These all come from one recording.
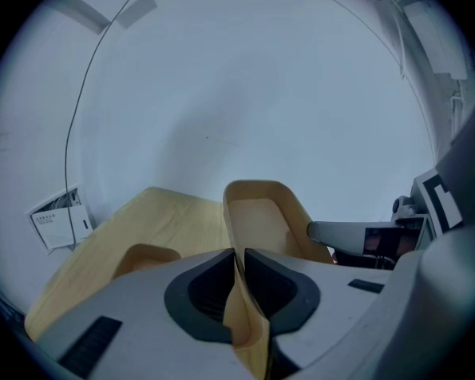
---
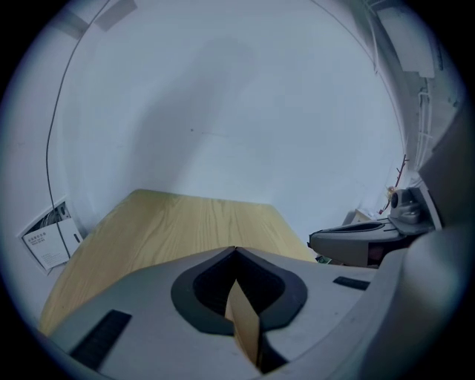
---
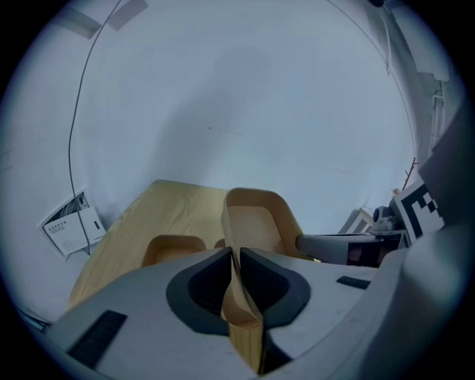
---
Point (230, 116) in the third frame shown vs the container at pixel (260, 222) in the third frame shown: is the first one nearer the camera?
no
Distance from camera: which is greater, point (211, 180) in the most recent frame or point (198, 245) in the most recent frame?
point (211, 180) in the most recent frame
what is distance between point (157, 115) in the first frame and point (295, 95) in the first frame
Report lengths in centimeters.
52.8
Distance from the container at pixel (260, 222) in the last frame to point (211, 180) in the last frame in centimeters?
34.4
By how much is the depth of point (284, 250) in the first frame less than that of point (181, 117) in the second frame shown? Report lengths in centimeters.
15.7
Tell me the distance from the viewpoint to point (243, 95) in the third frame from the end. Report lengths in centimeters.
35.4
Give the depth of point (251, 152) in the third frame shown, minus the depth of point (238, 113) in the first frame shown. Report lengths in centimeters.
5.9
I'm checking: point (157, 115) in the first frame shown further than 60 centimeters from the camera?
no
